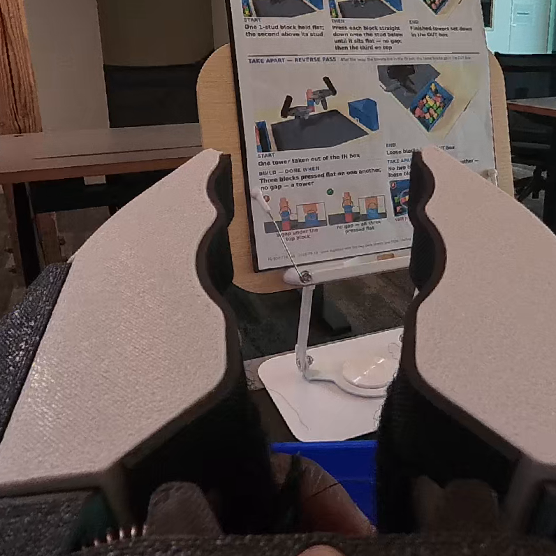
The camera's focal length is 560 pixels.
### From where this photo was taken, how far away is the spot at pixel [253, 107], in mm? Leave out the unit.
504

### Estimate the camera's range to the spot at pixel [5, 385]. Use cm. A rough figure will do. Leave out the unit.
8

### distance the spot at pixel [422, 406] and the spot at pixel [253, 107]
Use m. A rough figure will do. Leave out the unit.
0.47

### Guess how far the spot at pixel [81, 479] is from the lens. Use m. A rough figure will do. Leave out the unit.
0.07

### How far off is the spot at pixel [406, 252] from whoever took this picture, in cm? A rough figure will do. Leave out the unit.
57

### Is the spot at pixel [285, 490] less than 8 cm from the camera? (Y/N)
N

